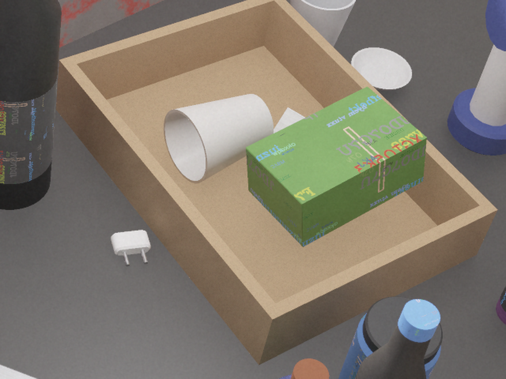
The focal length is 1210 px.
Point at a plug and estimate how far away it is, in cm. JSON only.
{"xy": [130, 244], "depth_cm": 124.3}
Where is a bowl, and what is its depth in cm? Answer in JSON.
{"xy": [382, 68], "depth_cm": 151.9}
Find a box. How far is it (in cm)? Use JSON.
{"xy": [335, 165], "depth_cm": 122.5}
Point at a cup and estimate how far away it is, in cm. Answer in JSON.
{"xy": [216, 133], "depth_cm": 128.3}
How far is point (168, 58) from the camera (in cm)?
141.4
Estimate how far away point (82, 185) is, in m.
1.306
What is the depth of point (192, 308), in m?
1.218
